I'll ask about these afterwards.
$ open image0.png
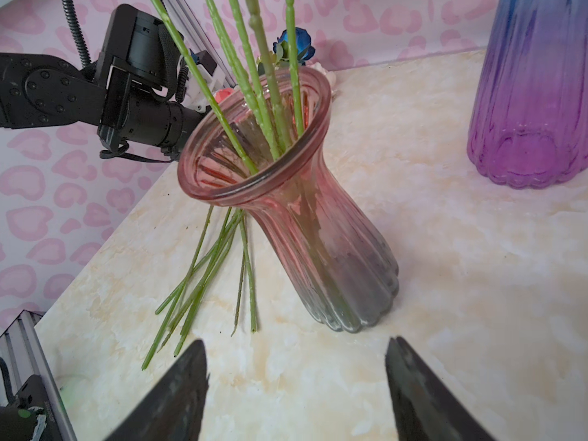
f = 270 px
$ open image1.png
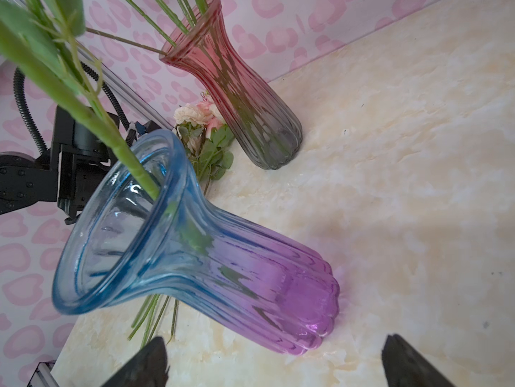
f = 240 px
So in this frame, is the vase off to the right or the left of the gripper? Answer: left
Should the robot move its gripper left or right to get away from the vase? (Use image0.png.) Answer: left
